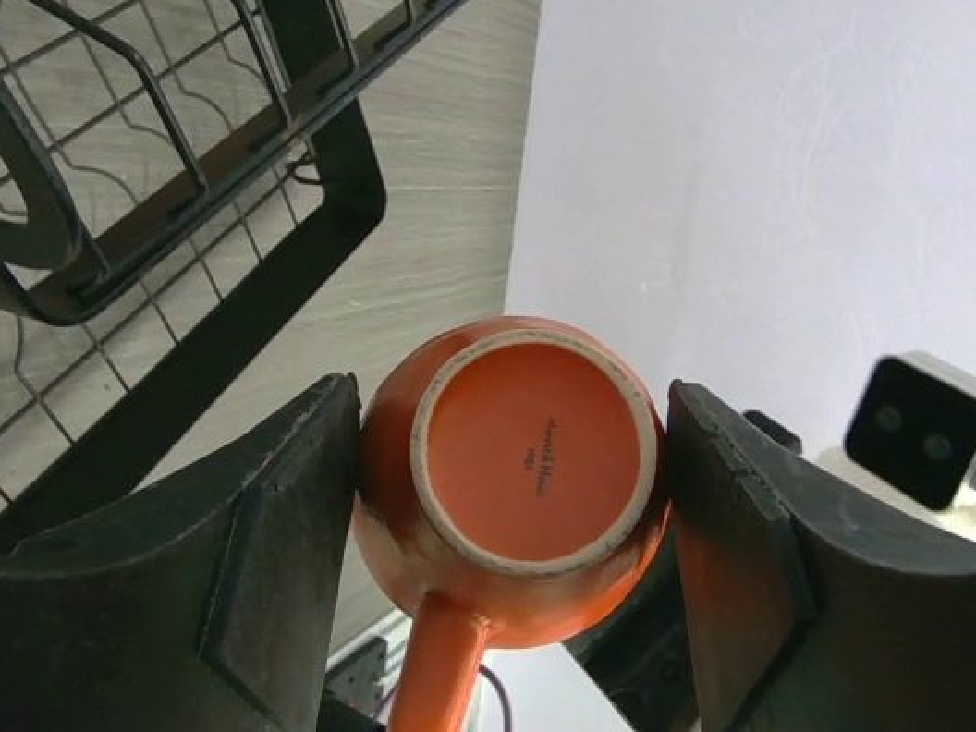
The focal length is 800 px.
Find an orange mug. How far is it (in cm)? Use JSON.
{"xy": [512, 501], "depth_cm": 12.2}
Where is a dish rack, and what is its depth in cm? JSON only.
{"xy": [61, 185], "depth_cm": 9.3}
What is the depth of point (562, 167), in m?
0.794
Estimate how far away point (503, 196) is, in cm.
76.4
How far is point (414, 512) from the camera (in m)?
0.123
